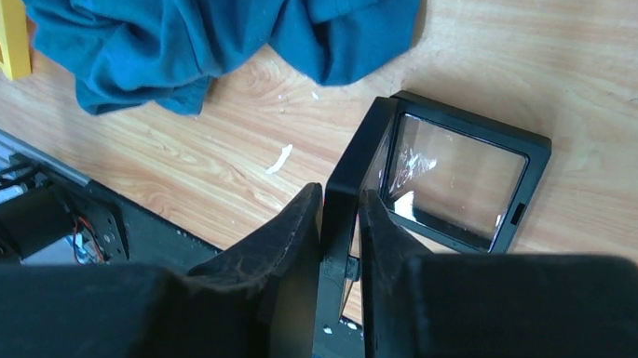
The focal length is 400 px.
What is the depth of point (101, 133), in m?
0.350
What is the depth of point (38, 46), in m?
0.191
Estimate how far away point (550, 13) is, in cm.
14.4
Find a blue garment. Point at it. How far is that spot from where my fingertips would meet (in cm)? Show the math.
Where the fingertips would meet: at (340, 193), depth ≈ 14.9 cm
Blue garment: at (158, 0), depth ≈ 15.8 cm
Ahead = object depth − fingertip depth = 15.8 − 14.9 = 0.9 cm
Right of the fingertips ≈ -7.3 cm
Down from the fingertips ≈ -7.6 cm
Distance = √(ahead² + right² + down²) = √(0.9² + (-7.3)² + (-7.6)²) = 10.6 cm
